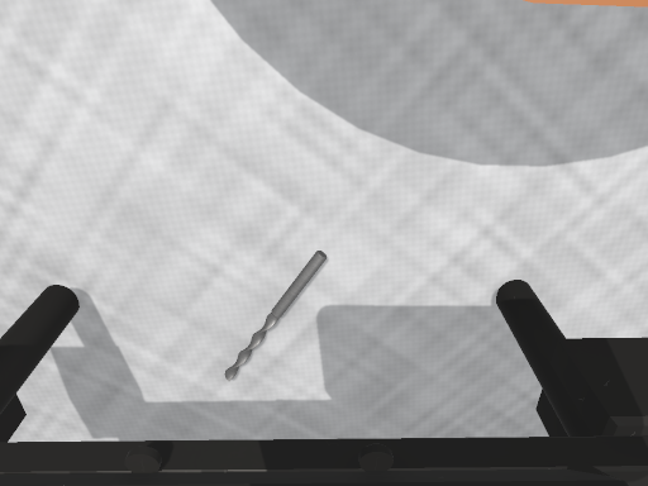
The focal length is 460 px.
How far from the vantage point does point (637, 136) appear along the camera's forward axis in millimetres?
104

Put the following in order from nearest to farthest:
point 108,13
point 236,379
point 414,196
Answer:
point 108,13, point 414,196, point 236,379

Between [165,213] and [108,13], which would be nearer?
[108,13]

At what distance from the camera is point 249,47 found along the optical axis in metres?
0.093

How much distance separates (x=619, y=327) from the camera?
13.2 cm

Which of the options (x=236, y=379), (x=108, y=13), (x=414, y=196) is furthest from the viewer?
(x=236, y=379)

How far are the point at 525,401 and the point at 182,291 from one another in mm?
112

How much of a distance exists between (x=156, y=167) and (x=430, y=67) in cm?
6.5

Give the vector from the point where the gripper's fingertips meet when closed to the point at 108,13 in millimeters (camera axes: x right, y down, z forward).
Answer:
(-33, -59, -27)

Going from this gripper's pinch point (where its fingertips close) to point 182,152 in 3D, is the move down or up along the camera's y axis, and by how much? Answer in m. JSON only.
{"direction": "up", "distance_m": 0.034}

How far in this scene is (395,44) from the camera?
0.307ft

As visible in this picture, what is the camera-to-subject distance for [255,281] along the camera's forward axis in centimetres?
12.1

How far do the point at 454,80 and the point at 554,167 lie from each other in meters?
0.033

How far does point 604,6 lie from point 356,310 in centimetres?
8.8

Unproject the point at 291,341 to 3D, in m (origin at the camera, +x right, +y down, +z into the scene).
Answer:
(-0.009, 0.028, 0.131)

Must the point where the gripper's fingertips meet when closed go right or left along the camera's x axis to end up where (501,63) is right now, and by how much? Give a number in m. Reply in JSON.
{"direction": "right", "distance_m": 0.047}

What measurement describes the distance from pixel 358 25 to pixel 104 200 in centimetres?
7.0

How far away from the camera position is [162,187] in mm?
107

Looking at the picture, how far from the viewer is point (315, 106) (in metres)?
0.099

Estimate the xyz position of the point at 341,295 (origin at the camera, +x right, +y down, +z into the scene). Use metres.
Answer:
(0.005, 0.014, 0.124)

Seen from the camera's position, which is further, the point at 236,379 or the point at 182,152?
the point at 236,379

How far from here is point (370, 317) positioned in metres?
0.128

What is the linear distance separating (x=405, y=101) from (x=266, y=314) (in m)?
0.066

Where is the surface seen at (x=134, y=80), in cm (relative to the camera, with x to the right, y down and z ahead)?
(-4.0, -3.4, 9.6)

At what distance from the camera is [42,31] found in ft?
0.297

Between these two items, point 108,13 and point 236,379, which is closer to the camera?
point 108,13

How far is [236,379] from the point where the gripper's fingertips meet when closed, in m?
0.038
